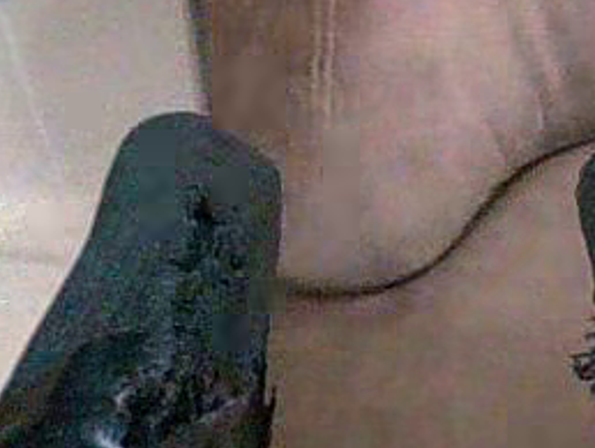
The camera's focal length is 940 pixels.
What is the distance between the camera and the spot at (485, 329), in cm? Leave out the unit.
58.2
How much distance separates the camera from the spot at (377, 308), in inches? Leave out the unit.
23.9
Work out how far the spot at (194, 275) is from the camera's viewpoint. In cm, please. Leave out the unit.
7.2
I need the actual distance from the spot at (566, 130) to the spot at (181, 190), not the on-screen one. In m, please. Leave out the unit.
0.623
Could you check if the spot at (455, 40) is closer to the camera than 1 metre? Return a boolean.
true
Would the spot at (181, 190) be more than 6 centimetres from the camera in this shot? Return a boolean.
true
